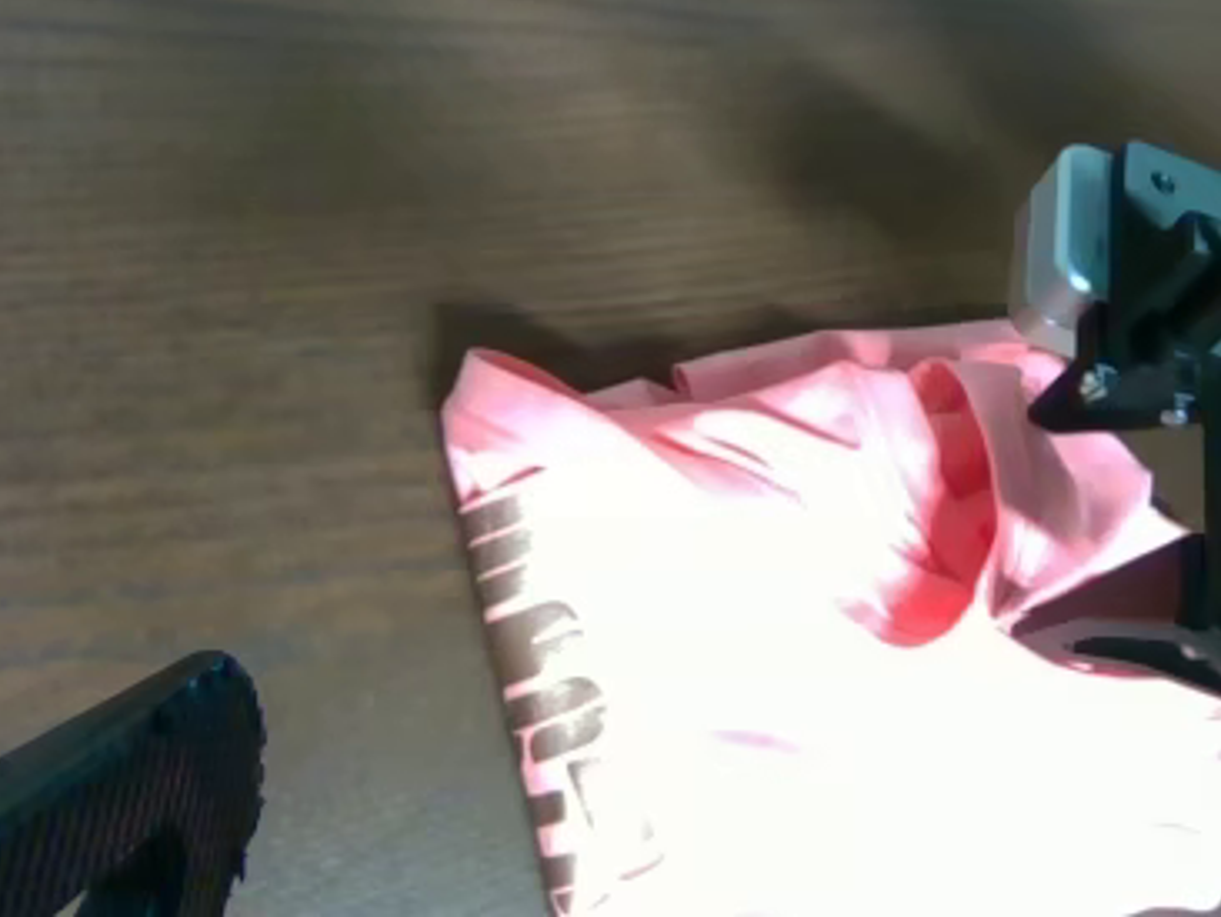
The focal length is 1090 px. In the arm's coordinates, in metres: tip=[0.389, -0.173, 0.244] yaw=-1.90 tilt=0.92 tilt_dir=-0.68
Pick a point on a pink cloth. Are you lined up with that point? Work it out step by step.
Pink cloth: pixel (772, 535)
Going straight down, the gripper lands at: (391, 738)
Error right in the picture ≈ 0.101 m
Error up in the picture ≈ 0.061 m
Picture right, in the arm's axes = (cos(yaw), sin(yaw)) = (cos(-1.90), sin(-1.90)) = (-0.323, -0.946)
Picture up, in the arm's axes = (-sin(yaw), cos(yaw)) = (0.946, -0.323)
Move = error right * picture right + error up * picture up = 0.101 * (-0.323, -0.946) + 0.061 * (0.946, -0.323) = (0.025, -0.115) m
New position = tip + move = (0.389, -0.173) + (0.025, -0.115) = (0.414, -0.288) m
Length of the move = sqrt(0.025^2 + (-0.115)^2) = 0.118 m
Lined up (within 0.02 m)? 0.118 >= 0.02, so no
